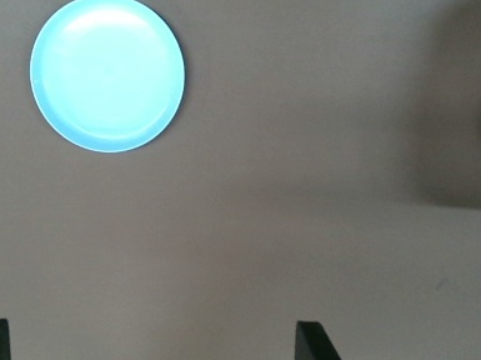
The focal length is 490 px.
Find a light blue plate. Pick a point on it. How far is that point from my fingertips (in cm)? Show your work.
Where the fingertips would meet: at (152, 348), depth ≈ 16.4 cm
Light blue plate: at (108, 65), depth ≈ 58.2 cm
Ahead = object depth - fingertip depth = 58.2 - 16.4 = 41.8 cm
Right of the fingertips ≈ -7.9 cm
Down from the fingertips ≈ -18.2 cm
Distance = √(ahead² + right² + down²) = √(41.8² + (-7.9)² + (-18.2)²) = 46.3 cm
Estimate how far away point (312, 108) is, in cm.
58.8
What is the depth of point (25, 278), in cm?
66.8
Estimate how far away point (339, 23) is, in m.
0.561
